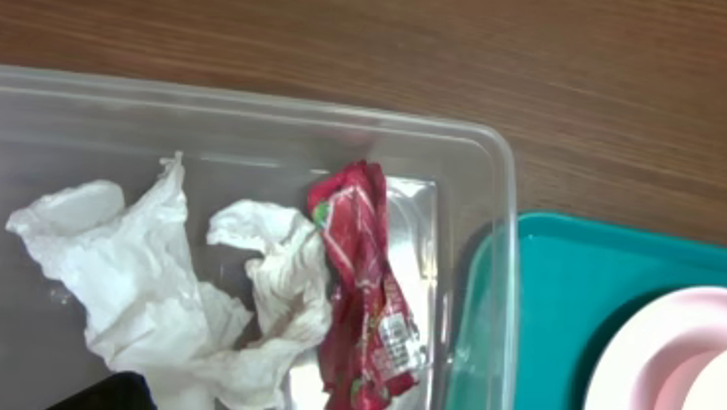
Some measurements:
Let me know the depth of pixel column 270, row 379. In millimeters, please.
approximately 339 mm
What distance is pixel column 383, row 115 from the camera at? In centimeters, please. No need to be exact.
approximately 30 cm
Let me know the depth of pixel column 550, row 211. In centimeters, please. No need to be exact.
approximately 42 cm
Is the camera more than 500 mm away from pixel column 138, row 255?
nope
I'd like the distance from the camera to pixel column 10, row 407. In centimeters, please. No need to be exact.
approximately 36 cm
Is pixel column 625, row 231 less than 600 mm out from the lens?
yep
